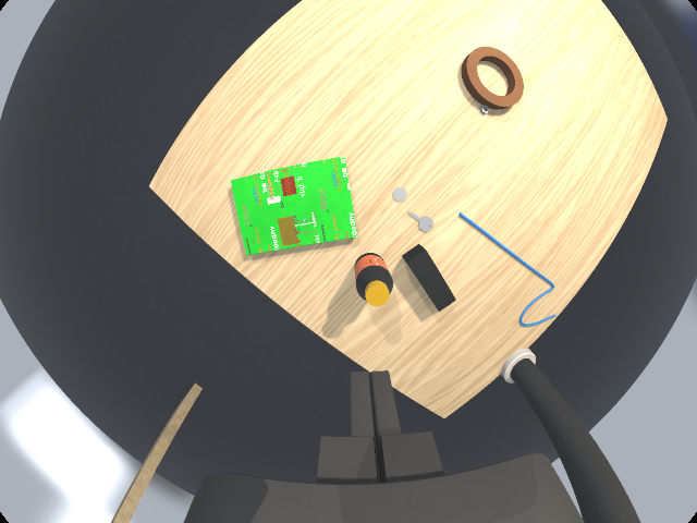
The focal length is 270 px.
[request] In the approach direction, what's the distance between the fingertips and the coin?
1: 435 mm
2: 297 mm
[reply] 2: 297 mm
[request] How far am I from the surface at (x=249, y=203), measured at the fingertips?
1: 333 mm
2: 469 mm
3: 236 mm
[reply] 1: 333 mm
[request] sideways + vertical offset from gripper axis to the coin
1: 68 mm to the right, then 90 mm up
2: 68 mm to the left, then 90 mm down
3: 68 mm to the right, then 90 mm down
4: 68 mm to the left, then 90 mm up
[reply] 1: 68 mm to the right, then 90 mm up
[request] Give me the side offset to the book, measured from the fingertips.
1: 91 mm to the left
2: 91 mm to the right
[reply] 1: 91 mm to the left
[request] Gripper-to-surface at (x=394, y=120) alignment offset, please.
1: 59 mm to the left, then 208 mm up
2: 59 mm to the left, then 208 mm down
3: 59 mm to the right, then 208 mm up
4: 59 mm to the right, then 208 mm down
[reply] 3: 59 mm to the right, then 208 mm up
